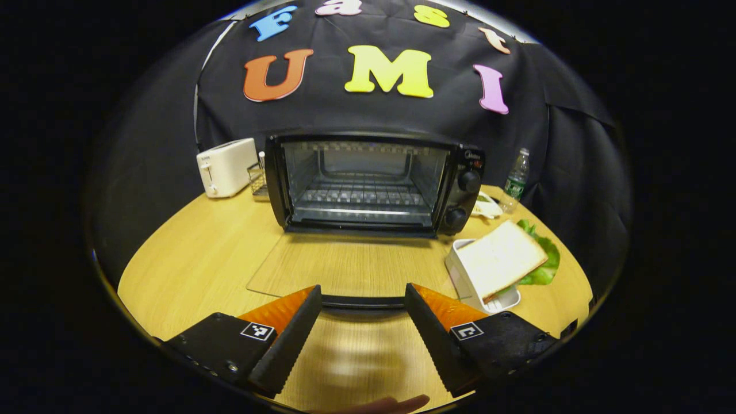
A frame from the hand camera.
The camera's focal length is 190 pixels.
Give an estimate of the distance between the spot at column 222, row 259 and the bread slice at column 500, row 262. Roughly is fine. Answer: 16 in
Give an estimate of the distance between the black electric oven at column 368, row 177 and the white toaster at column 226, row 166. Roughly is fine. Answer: 15 in
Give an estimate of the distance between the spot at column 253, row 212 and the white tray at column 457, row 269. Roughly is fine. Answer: 16 in
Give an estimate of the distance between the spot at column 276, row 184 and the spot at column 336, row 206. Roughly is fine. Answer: 5 in
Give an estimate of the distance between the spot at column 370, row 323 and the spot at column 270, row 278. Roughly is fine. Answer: 6 in
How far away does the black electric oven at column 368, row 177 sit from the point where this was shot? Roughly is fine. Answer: 18 in
